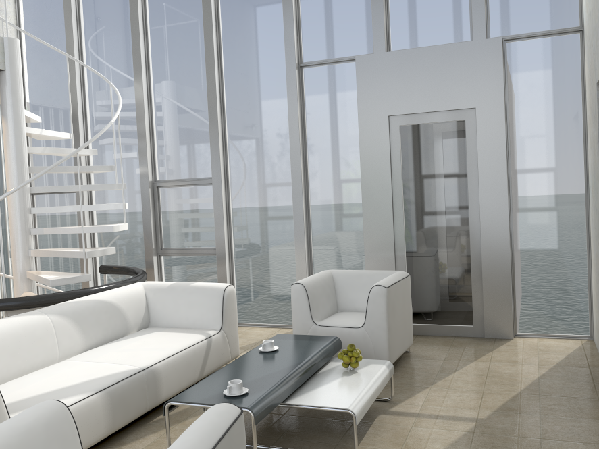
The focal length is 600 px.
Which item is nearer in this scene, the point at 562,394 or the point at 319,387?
the point at 319,387

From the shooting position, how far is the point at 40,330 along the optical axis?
395cm

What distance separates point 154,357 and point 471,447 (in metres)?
2.07

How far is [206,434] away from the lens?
186 cm

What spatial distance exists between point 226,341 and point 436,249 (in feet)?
7.08

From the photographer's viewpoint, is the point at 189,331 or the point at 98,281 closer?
the point at 189,331

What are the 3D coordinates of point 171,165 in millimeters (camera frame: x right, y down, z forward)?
(-1425, -657, 6698)

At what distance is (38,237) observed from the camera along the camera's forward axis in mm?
7471

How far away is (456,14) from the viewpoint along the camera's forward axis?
547 cm

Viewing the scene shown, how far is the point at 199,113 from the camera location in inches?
257

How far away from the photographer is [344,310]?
17.0ft

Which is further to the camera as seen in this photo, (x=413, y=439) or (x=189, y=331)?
(x=189, y=331)

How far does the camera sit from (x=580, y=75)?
5135mm

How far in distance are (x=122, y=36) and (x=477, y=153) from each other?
418 cm

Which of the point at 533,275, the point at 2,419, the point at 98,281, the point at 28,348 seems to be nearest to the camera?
the point at 2,419

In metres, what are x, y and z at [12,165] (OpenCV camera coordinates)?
(-2.70, -0.55, 5.67)

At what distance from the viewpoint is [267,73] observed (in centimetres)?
620

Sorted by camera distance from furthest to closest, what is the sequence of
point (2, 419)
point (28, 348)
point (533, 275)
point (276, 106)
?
point (276, 106)
point (533, 275)
point (28, 348)
point (2, 419)

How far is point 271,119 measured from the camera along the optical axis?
622 cm

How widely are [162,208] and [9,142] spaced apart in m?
1.74

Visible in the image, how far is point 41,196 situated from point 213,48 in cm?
295

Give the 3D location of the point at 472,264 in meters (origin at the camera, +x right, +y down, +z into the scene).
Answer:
(1.59, 0.37, 5.49)

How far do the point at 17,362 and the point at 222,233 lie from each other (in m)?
2.91
